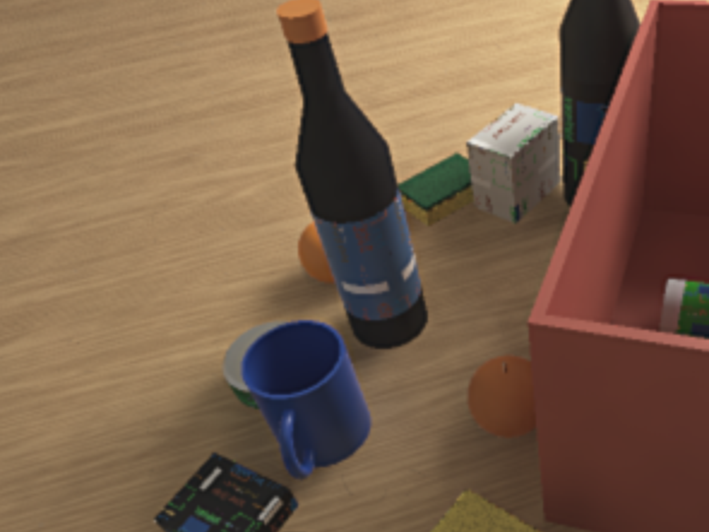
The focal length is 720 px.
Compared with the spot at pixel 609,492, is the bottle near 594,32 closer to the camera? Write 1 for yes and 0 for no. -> 0
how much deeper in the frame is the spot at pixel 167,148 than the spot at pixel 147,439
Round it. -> 39 cm
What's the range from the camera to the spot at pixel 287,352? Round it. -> 63 cm
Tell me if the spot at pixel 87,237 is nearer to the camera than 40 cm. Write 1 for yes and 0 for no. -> 0
